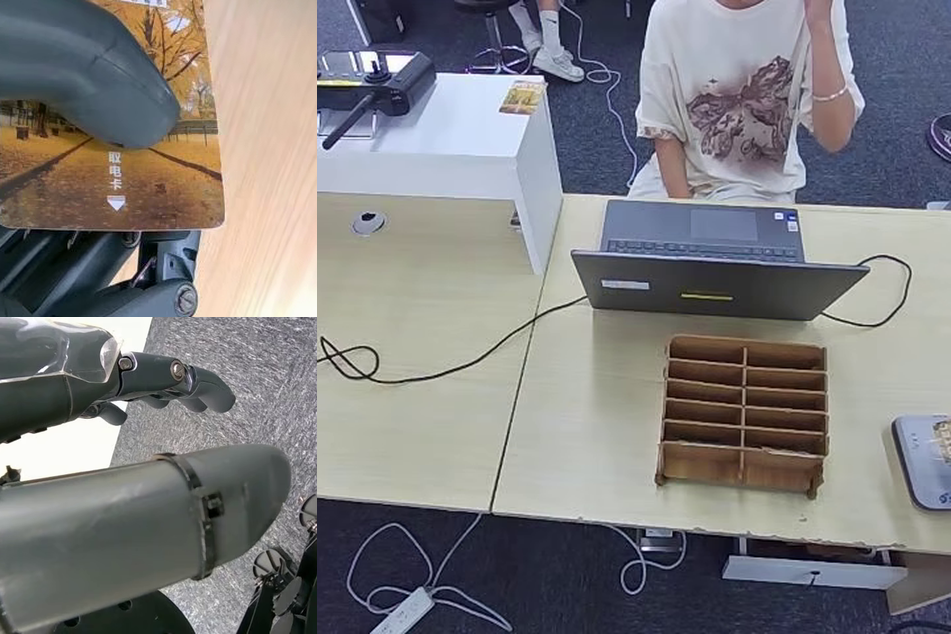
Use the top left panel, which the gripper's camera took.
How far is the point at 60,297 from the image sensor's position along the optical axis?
12.2 cm

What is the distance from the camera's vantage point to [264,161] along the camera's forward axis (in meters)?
0.304

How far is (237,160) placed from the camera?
291 mm

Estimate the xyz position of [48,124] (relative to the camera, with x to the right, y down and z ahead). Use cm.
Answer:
(-2.6, -0.8, 11.6)

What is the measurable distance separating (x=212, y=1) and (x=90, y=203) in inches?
7.05

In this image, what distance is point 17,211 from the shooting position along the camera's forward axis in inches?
4.23

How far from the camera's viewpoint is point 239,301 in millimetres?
316

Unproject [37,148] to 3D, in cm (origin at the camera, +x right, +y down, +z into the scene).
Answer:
(-2.8, -0.2, 11.3)

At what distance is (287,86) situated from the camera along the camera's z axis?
303 mm

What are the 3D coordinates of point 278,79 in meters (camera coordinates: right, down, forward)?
(0.072, -0.048, 0.298)

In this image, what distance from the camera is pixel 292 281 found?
34.3 centimetres

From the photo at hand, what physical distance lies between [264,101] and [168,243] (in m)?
0.183

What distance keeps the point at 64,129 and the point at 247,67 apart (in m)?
0.186

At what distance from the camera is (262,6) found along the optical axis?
0.280 metres

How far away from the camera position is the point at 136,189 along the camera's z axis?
0.395 ft

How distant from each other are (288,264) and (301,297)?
0.036 m
